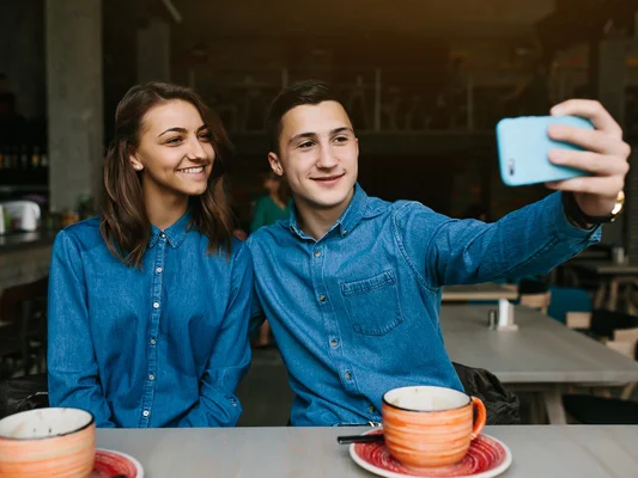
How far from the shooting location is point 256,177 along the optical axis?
14549mm

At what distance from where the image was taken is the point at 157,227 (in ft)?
5.84

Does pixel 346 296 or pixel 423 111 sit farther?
pixel 423 111

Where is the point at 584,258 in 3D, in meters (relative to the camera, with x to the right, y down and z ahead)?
(3.54, 0.26, 9.66)

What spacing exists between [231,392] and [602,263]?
6.95 metres

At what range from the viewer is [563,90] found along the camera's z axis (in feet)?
40.4

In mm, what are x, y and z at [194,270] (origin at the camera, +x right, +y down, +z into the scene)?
(-302, 77, 1737)

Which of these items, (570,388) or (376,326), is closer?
(376,326)

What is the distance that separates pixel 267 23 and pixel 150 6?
311 centimetres

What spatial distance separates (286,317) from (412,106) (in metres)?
11.1

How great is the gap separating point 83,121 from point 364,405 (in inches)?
272

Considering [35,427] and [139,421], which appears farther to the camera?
[139,421]

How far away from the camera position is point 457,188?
606 inches

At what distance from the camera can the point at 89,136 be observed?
782 centimetres

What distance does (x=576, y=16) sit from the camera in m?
10.1

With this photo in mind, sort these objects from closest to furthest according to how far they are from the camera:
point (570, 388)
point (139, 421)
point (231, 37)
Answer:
point (139, 421) < point (570, 388) < point (231, 37)

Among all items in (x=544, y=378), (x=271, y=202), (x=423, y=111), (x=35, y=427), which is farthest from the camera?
(x=423, y=111)

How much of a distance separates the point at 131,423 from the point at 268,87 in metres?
11.4

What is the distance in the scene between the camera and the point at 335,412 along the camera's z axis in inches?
64.9

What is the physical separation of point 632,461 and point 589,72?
12.0m

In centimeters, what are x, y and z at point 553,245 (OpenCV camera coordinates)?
(42, 1, 128)

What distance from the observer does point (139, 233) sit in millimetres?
1733

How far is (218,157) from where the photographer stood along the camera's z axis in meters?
1.84
